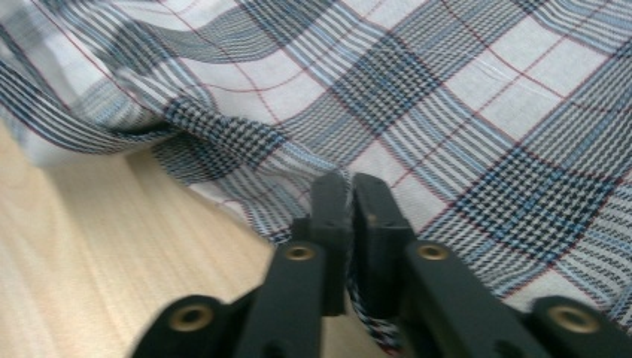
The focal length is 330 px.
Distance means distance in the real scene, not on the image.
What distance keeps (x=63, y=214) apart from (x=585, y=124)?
0.246m

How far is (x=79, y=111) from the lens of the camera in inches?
5.15

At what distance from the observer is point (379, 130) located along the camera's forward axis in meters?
0.167

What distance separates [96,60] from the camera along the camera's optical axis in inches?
5.49

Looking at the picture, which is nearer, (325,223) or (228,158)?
(325,223)

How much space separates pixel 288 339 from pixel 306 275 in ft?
0.054

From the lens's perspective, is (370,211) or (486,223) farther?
(486,223)

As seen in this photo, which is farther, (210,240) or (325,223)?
(210,240)

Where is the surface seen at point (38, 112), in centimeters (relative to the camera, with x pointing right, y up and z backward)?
(-11.1, 2.7, -12.9)

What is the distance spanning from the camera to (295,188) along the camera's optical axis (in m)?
0.133

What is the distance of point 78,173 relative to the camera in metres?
0.162

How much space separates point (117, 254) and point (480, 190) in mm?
160

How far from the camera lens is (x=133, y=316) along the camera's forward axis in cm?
12.7

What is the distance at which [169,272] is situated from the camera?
0.438 ft

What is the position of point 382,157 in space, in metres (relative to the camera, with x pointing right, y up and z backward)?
(0.033, 0.011, -0.160)

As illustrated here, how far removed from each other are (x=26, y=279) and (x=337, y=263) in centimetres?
14.7

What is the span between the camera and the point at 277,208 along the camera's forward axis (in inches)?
5.20

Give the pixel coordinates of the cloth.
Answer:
(447, 112)
